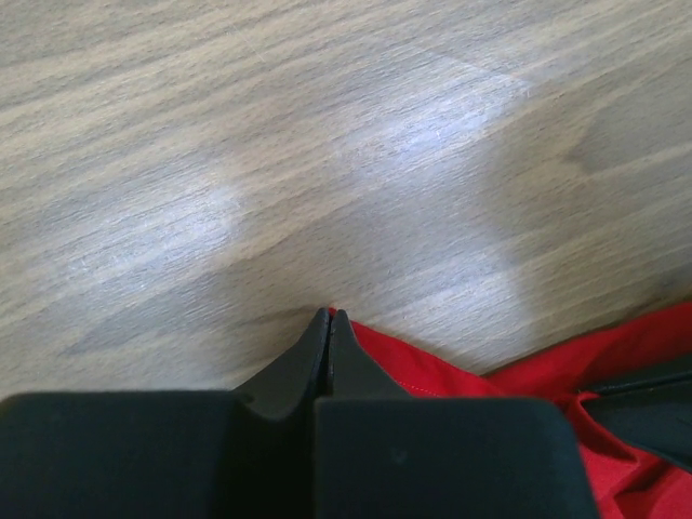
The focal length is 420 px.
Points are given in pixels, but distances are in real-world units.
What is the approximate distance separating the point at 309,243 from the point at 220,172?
3.8 cm

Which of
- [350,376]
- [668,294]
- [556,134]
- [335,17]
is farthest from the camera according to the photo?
[668,294]

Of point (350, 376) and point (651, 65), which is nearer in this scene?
point (350, 376)

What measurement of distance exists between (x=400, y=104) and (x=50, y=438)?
0.449 ft

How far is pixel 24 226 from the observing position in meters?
0.13

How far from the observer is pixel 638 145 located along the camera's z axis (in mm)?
162

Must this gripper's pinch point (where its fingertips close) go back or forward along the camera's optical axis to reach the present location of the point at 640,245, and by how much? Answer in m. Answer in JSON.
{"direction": "forward", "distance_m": 0.022}

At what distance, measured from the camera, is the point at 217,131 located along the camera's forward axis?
13.5 centimetres

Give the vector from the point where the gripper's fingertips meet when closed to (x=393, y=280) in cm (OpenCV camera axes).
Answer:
(2.3, -1.3, 0.6)

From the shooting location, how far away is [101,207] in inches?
5.25

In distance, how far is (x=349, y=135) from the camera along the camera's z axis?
0.14 meters

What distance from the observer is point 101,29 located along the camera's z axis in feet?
0.41

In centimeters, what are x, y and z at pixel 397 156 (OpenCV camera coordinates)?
(1.7, -3.8, 14.7)

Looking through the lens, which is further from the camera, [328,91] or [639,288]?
[639,288]

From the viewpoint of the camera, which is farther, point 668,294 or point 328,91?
point 668,294

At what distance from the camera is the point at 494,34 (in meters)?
0.14

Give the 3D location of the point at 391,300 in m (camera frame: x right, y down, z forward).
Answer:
(0.016, 0.013, 0.157)

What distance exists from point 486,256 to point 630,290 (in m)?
0.07

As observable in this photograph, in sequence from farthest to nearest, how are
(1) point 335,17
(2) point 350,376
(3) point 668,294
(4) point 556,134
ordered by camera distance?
(3) point 668,294
(4) point 556,134
(1) point 335,17
(2) point 350,376

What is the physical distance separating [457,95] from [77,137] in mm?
124

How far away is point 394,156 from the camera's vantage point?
146 mm

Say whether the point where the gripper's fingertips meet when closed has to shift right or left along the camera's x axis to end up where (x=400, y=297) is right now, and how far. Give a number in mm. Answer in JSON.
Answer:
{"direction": "right", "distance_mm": 26}

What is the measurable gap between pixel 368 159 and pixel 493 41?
2.35 inches

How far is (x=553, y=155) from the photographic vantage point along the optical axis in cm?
15.7

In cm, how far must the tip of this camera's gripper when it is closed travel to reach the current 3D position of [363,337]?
1.5

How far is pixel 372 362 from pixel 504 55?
118mm

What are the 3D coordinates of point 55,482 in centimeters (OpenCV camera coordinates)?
(-2.1, 1.6, 3.0)
